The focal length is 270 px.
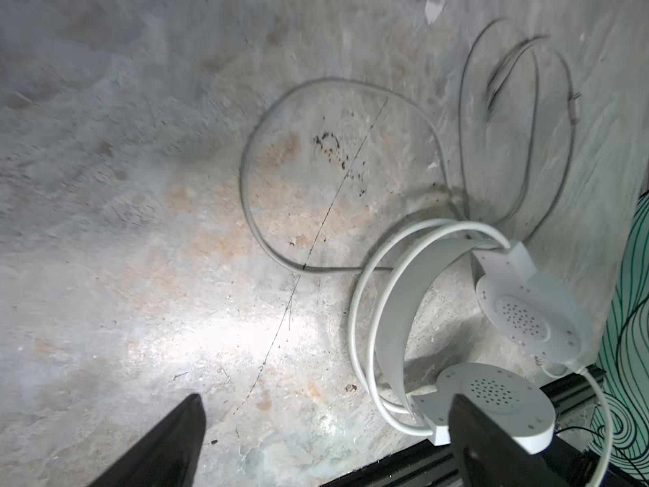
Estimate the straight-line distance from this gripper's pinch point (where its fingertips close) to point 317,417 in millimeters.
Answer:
171

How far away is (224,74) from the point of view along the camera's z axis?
0.537 ft

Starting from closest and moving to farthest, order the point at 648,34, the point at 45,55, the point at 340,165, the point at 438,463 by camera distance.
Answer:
the point at 438,463 → the point at 45,55 → the point at 340,165 → the point at 648,34

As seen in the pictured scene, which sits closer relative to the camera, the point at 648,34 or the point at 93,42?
the point at 93,42

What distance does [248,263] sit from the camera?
18.8cm

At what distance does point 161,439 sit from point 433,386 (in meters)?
0.315

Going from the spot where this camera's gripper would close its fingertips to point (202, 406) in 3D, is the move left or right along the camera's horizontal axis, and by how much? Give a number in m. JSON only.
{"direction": "left", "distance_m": 0.035}

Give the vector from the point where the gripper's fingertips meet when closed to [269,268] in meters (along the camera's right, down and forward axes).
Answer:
(-0.039, -0.036, 0.103)

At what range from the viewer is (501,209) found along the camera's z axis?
310 mm

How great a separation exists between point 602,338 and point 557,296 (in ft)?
1.562

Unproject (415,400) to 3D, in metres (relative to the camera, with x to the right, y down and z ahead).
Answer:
(0.088, 0.142, 0.261)

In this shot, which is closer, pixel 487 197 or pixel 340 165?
pixel 340 165

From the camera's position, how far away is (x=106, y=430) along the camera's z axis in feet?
0.539

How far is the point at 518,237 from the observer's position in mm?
336

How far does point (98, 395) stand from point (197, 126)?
159 mm

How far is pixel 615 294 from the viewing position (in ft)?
1.865

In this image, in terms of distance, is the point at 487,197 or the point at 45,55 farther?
the point at 487,197

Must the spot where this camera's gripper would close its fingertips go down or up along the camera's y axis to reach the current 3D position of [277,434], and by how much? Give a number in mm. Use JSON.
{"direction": "down", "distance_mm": 93}

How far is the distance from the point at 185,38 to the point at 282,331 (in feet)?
0.599

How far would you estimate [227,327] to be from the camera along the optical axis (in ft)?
0.618

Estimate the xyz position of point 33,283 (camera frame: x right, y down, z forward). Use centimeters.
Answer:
(-14.9, 1.9, 13.9)

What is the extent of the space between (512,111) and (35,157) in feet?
1.262

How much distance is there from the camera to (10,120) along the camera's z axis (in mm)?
127

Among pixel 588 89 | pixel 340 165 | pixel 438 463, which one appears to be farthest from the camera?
pixel 588 89

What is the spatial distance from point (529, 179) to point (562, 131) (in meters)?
0.079

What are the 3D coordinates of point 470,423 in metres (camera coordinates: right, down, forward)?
(0.042, 0.049, 0.078)

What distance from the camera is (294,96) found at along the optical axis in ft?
0.605
